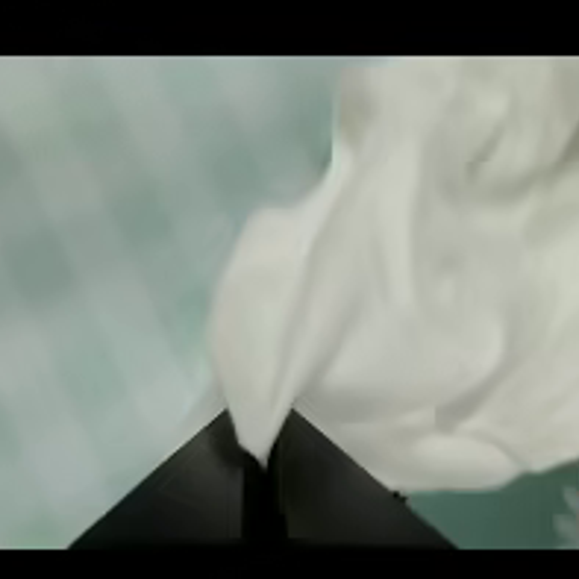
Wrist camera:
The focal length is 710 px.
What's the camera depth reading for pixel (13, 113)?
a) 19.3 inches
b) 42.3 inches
a) 19.3 inches
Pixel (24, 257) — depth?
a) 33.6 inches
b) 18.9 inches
b) 18.9 inches
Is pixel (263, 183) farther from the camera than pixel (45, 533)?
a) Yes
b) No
a) Yes
